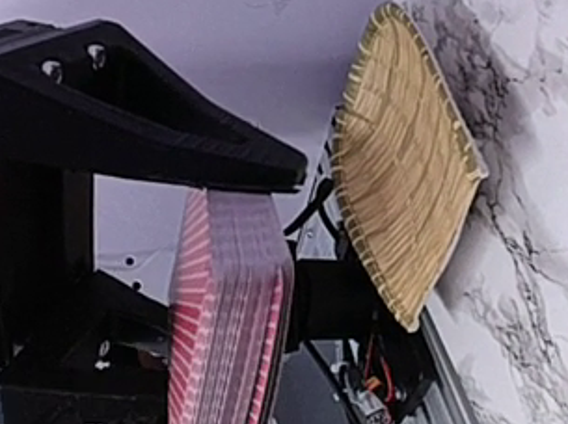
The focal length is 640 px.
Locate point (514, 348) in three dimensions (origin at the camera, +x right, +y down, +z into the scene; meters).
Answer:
(0.120, 0.075, 0.321)

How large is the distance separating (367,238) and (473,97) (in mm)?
132

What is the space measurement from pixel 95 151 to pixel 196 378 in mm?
52

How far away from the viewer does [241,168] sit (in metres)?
0.141

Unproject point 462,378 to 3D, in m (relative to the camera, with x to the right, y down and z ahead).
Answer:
(0.105, 0.103, 0.371)

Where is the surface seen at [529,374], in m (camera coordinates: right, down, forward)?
(0.123, 0.086, 0.306)

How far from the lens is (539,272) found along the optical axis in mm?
304

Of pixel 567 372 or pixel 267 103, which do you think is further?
pixel 267 103

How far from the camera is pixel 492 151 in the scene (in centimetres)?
35.5

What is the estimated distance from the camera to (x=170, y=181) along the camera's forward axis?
0.139 m

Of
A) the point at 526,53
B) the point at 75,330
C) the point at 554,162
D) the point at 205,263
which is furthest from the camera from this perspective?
the point at 526,53

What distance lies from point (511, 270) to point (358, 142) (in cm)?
20.6

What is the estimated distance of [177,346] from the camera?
0.144m

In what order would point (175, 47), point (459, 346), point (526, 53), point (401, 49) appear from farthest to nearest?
point (175, 47)
point (401, 49)
point (459, 346)
point (526, 53)

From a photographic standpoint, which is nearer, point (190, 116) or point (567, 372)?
point (190, 116)

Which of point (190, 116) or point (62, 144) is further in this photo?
point (190, 116)

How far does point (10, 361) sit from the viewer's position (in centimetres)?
18.2

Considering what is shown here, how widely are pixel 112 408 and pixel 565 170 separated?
230 mm

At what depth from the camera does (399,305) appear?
39.4cm

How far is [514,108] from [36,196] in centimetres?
25.9

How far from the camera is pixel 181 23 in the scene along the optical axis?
1.835 feet

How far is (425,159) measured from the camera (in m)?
0.420

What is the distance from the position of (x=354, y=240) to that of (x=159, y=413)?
0.311m
